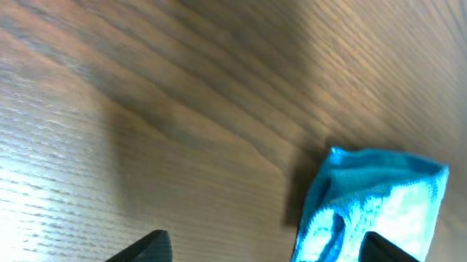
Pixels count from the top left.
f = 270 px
Prompt: Are the gripper and the fuzzy blue top cloth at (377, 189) aligned to within 0.041 m?
Response: No

Prompt: Would moving the gripper 0.03 m in its pointing direction leave it still before the fuzzy blue top cloth?
Response: Yes

